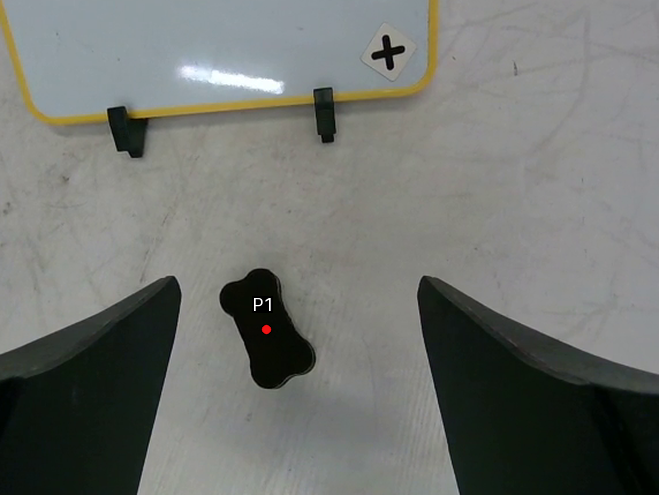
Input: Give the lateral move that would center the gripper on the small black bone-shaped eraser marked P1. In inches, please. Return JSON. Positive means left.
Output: {"left_in": 0.8}
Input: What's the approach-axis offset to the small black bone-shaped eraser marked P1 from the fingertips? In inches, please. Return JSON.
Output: {"value_in": 2.0}
